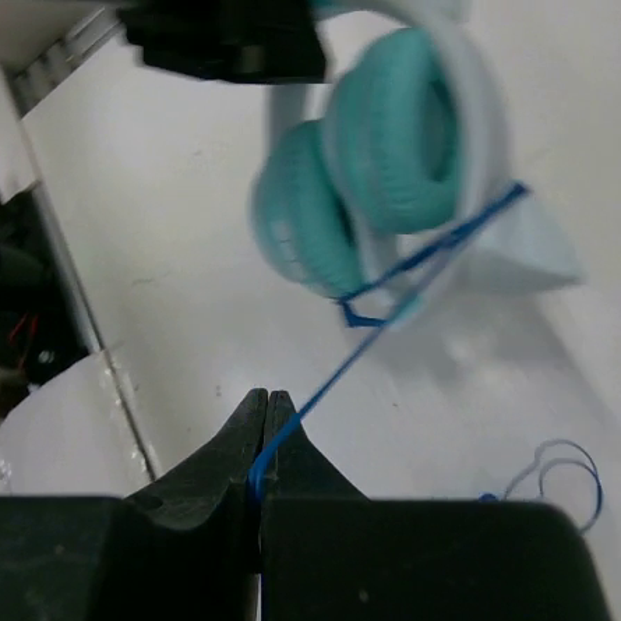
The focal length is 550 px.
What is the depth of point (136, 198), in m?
0.52
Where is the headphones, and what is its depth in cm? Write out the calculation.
Position in the image: (406, 156)
Opposite edges: (255, 188), (493, 79)
Span in the image = √((493 − 255)² + (188 − 79)²) = 262 px
True span ≈ 11.5 cm
Distance = focal length × true span ÷ span in the image = 550 × 11.5 ÷ 262 = 24.1 cm
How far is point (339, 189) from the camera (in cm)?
24.8
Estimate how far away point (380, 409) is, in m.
0.40
